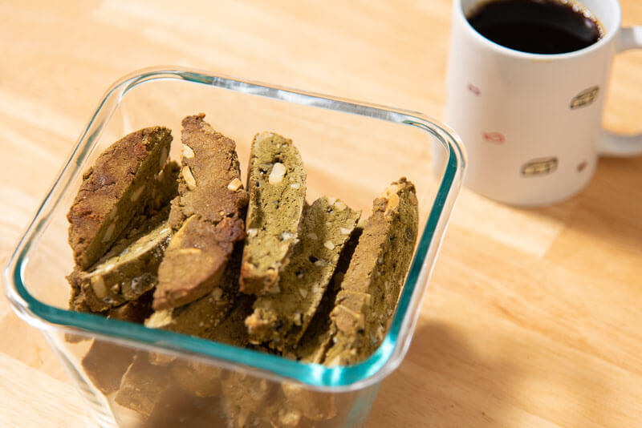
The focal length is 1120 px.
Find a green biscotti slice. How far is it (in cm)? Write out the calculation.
Position in the image: (201, 216)
Edges: (187, 303), (216, 131)
Size in pixels = sqrt((216 - 187)^2 + (303 - 131)^2) = 174 px
Physical size ≈ 7.0 cm
Depth = focal length * physical size / size in pixels = 1120 * 7.0 / 174 = 45.1 cm
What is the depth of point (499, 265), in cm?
56.6
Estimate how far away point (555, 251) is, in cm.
57.4
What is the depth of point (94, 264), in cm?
46.0
